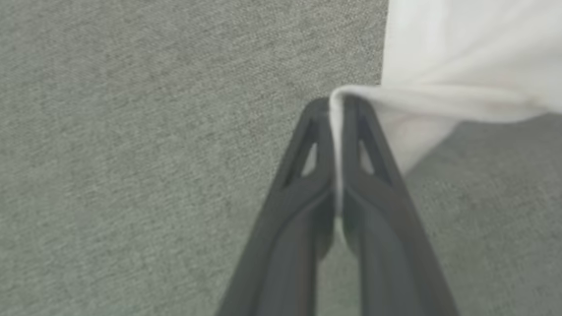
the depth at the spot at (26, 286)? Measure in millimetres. approx. 171 mm
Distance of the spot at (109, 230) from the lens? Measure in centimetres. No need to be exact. approx. 16 cm
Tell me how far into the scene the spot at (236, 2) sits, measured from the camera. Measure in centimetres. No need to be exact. approx. 16 cm
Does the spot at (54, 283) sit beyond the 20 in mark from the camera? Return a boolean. false
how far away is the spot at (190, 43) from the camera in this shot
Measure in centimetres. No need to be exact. approx. 17 cm
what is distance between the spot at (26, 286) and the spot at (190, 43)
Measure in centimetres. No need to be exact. approx. 9 cm
